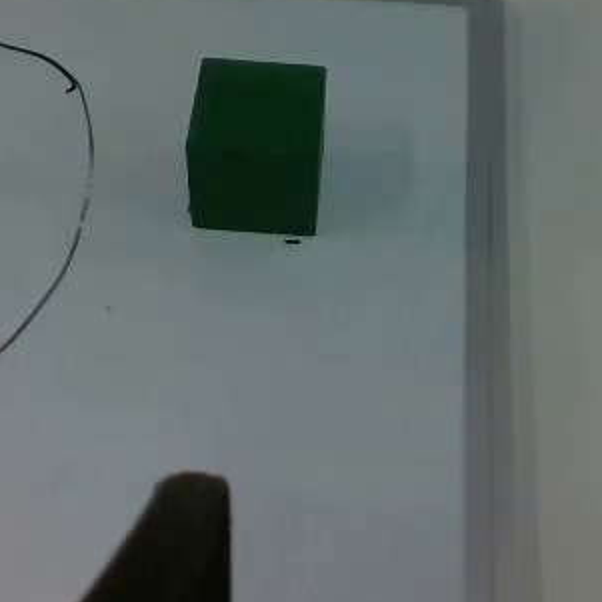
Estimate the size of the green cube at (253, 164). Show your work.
True size: about 6.7 cm
Edges: (248, 231), (261, 62)
Size in the image = sqrt((261 - 248)^2 + (231 - 62)^2) = 169 px
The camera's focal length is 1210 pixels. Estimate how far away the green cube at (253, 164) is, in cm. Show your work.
Depth = focal length * true size / size in the image = 1210 * 6.7 / 169 = 48.0 cm
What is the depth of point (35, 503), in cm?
41.2
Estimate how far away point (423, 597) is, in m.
0.389
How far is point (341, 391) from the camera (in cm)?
44.0
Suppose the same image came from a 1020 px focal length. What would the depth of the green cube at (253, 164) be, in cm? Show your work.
Depth = focal length * true size / size in the image = 1020 * 6.7 / 169 = 40.4 cm
